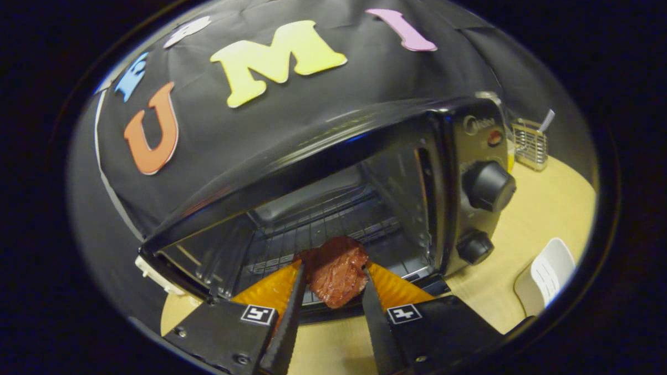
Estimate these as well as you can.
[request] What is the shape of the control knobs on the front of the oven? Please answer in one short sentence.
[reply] The control knobs are round.
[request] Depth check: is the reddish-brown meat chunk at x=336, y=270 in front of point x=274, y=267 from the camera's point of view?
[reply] yes
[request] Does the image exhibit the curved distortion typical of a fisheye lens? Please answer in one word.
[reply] Yes
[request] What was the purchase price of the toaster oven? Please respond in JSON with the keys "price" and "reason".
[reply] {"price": null, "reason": "The purchase price cannot be determined from the photo."}
